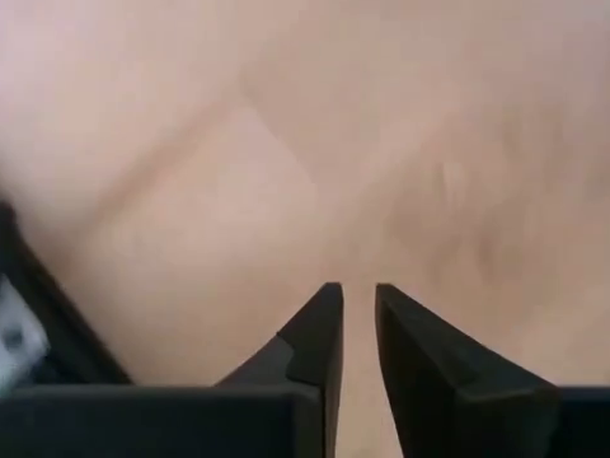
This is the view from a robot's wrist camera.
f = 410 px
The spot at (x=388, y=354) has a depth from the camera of 0.090 m.
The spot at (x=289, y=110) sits 0.161 m from the camera.
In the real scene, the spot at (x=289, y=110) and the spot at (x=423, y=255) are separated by 0.077 m, point to point.
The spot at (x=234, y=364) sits 0.173 m from the camera.
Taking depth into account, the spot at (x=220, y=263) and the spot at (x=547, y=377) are 0.136 m apart.
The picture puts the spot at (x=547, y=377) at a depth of 0.153 m.
